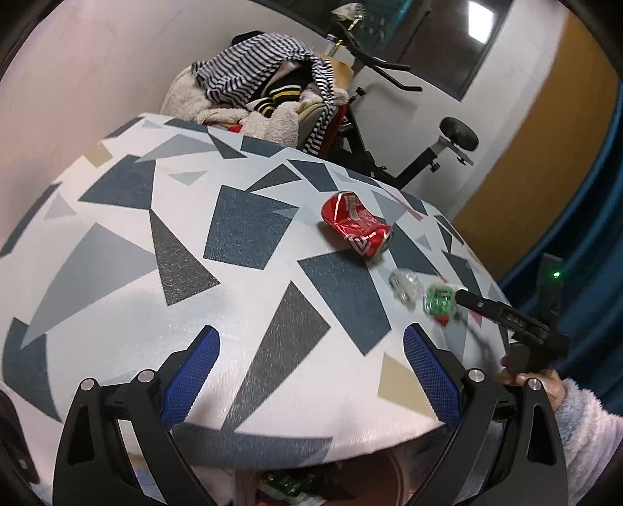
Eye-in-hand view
Where along the depth axis is the spot at [300, 347], counting from the camera?
A: 31.3 cm
B: 19.8 cm

B

How far is the spot at [295, 272] from me, looking through this camera?
A: 25.8 cm
B: 17.1 cm
C: 11.3 cm
D: 39.0 cm

A

Not the pixel distance, the real one: how far is the spot at [398, 303] from the spot at [295, 272]?
A: 14.0 cm
B: 29.9 cm
C: 20.5 cm
D: 9.6 cm

A

Estimate the distance between the camera and the spot at [398, 303].
A: 29.1 cm
B: 51.9 cm
C: 9.1 cm
D: 16.3 cm

A

Looking at this photo, is the spot at [346, 293] or the spot at [256, 437] farther from where the picture was taken?
A: the spot at [256, 437]
B: the spot at [346, 293]

B

Tell me which of the spot at [371, 436] and the spot at [132, 346] sits nearer to the lens.
A: the spot at [371, 436]
B: the spot at [132, 346]

B

How far is the spot at [256, 437] away from the spot at [346, 293]?
A: 83.3 cm
B: 17.9 cm
C: 8.3 cm
D: 38.7 cm

B

